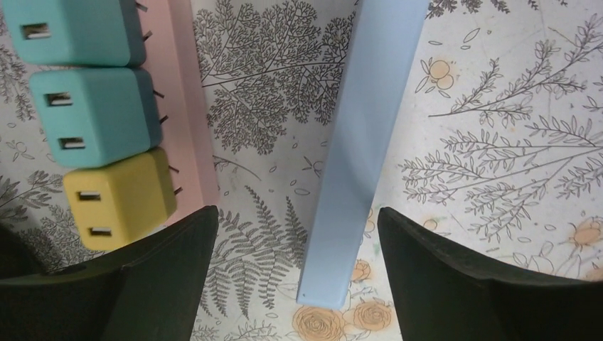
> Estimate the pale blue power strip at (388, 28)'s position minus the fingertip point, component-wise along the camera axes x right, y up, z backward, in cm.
(3.7, 7.8, 2.7)
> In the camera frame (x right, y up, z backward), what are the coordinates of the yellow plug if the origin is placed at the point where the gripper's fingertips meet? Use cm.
(-8.0, 0.9, 1.3)
